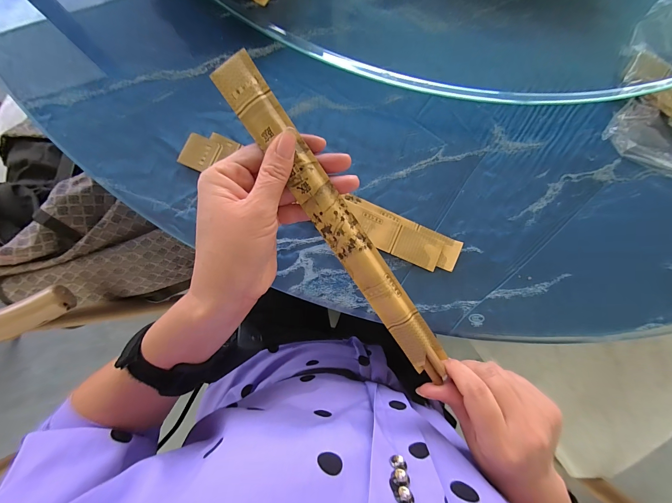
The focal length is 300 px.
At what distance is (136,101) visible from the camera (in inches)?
12.01

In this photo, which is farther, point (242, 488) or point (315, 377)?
point (315, 377)

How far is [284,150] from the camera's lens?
0.203 m

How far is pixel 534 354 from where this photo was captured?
0.577 meters

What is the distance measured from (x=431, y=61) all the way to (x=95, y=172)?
35.5cm

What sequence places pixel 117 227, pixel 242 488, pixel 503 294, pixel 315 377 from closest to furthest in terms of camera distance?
pixel 242 488 → pixel 503 294 → pixel 315 377 → pixel 117 227

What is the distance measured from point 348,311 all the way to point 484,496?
16.2 centimetres

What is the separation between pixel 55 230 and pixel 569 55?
0.702 m

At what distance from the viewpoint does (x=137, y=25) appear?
1.384 feet

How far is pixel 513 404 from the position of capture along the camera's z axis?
21.3cm

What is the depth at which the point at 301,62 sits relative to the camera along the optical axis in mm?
318

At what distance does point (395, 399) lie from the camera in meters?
0.292

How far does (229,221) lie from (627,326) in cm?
37.9

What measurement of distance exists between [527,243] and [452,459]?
0.677 feet

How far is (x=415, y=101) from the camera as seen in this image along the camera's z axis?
313 mm

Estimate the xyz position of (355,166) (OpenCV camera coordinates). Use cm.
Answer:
(1.9, -8.5, 30.5)

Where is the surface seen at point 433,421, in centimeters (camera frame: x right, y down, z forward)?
(8.9, 15.5, 27.7)

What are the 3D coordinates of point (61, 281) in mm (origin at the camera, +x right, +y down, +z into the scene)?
(-424, 46, 471)

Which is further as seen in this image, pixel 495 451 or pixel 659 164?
pixel 659 164

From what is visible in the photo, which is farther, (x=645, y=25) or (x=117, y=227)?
(x=117, y=227)

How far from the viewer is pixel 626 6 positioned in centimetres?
31.3

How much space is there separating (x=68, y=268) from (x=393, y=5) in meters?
0.570

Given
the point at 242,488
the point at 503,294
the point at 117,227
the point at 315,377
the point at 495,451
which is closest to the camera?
the point at 242,488
